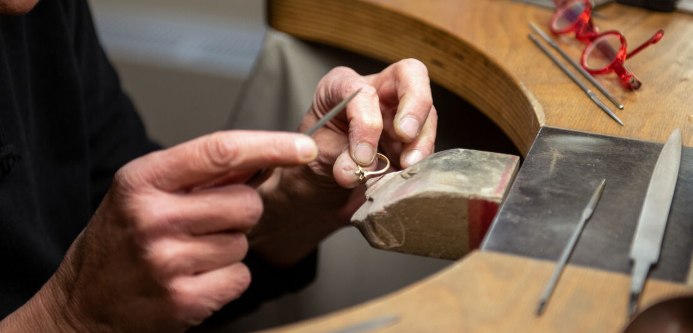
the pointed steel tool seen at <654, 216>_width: 1.7 cm
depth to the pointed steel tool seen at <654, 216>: 58.9 cm
